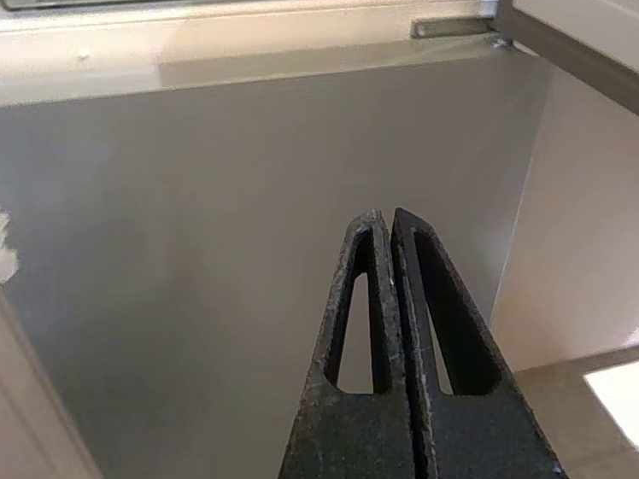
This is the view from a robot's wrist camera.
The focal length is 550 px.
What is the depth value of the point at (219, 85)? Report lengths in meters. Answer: ~0.494 meters
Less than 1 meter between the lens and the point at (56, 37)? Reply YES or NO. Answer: YES
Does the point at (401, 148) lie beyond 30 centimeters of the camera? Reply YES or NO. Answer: YES
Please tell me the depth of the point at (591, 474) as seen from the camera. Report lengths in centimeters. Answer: ~103.1 centimeters
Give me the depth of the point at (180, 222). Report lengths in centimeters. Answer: ~57.2 centimeters
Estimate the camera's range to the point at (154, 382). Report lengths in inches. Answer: ~28.0 inches
